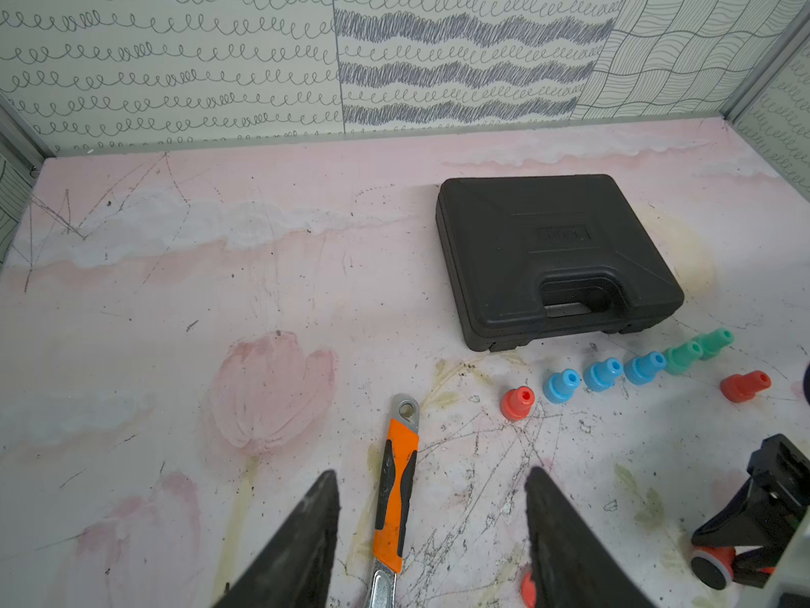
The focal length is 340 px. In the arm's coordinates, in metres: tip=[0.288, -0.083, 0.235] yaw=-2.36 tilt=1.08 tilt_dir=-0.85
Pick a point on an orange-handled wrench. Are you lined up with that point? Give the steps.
Orange-handled wrench: at (397, 500)
Where the gripper would land if lowered straight down: (402, 527)
Offset right in the picture: about -0.006 m
Offset up in the picture: about 0.017 m
Picture right, in the arm's axes = (cos(yaw), sin(yaw)) = (cos(-2.36), sin(-2.36)) = (-0.710, -0.704)
Picture up, in the arm's axes = (-sin(yaw), cos(yaw)) = (0.704, -0.710)
Move = offset right * picture right + offset up * picture up = -0.006 * (-0.710, -0.704) + 0.017 * (0.704, -0.710) = (0.016, -0.008) m
Target = tip + move = (0.288, -0.083) + (0.016, -0.008) = (0.304, -0.091) m
Length of the move = sqrt(0.016^2 + (-0.008)^2) = 0.018 m
Lined up (within 0.02 m)? 0.018 < 0.02, so yes
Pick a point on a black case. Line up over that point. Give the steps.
Black case: at (547, 252)
Where the gripper would land if lowered straight down: (402, 527)
Offset right in the picture: about 0.136 m
Offset up in the picture: about 0.224 m
Picture right, in the arm's axes = (cos(yaw), sin(yaw)) = (cos(-2.36), sin(-2.36)) = (-0.710, -0.704)
Picture up, in the arm's axes = (-sin(yaw), cos(yaw)) = (0.704, -0.710)
Move = offset right * picture right + offset up * picture up = 0.136 * (-0.710, -0.704) + 0.224 * (0.704, -0.710) = (0.061, -0.255) m
Target = tip + move = (0.288, -0.083) + (0.061, -0.255) = (0.349, -0.338) m
Length of the move = sqrt(0.061^2 + (-0.255)^2) = 0.262 m
Lined up already (within 0.02 m)? 0.262 >= 0.02, so no
